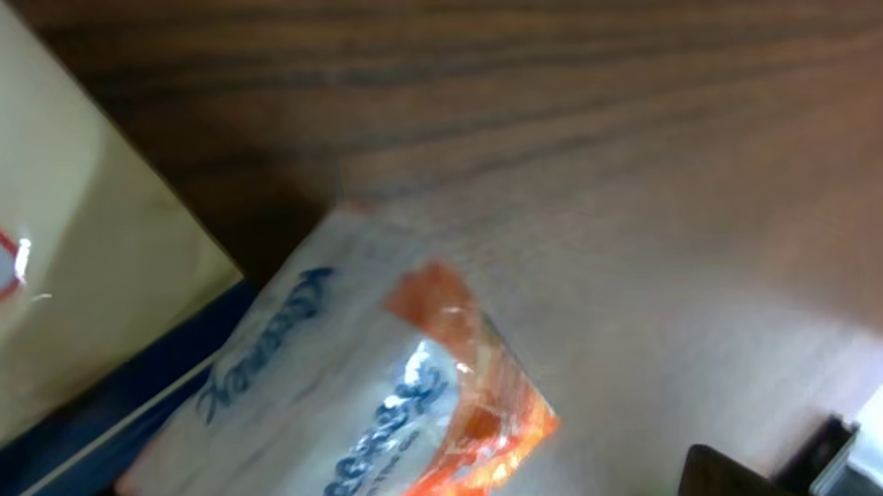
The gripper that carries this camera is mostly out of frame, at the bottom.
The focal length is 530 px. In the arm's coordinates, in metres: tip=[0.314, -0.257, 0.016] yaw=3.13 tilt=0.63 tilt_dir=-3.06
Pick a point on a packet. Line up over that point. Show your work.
Packet: at (368, 412)
Spot straight below the gripper: (359, 400)
Offset right in the image ≈ -0.017 m
Offset up in the image ≈ 0.026 m, ignoring height (the point only appears below the landing spot because of the viewpoint)
Image right, in the arm's axes = (cos(yaw), sin(yaw)) = (cos(3.13), sin(3.13)) = (-1.000, 0.012)
Image up, in the arm's axes = (-sin(yaw), cos(yaw)) = (-0.012, -1.000)
Move = offset right × image right + offset up × image up = -0.017 × (-1.000, 0.012) + 0.026 × (-0.012, -1.000) = (0.017, -0.026) m
Target = tip + move = (0.314, -0.257) + (0.017, -0.026) = (0.331, -0.283) m
Length of the move = √(0.017² + (-0.026)²) = 0.031 m
Lined up to begin with (within 0.02 m)? 0.031 ≥ 0.02, so no
